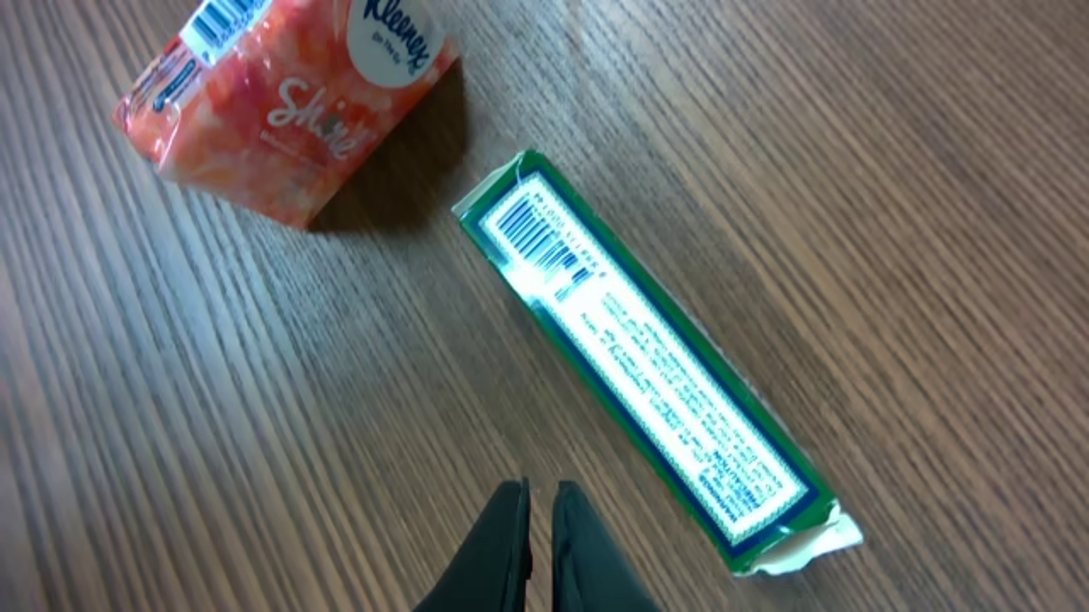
How far should the jaws open to grab the narrow green-edged box? Reply in plain English.
Answer:
The physical width of the narrow green-edged box comes out to 0.024 meters.
What's farther from the viewpoint: the orange packet or the narrow green-edged box? Reply in plain English.
Answer:
Measured from the camera, the farther of the orange packet and the narrow green-edged box is the orange packet.
What's the span of the narrow green-edged box along its longest direction? Reply in plain English.
Answer:
Tip to tip, the narrow green-edged box measures about 0.099 meters.
Compute the norm of the vector from the narrow green-edged box at pixel (735, 468) to the orange packet at pixel (285, 79). Reply in plain English.
Answer:
From the narrow green-edged box at pixel (735, 468) to the orange packet at pixel (285, 79) it is 0.127 meters.
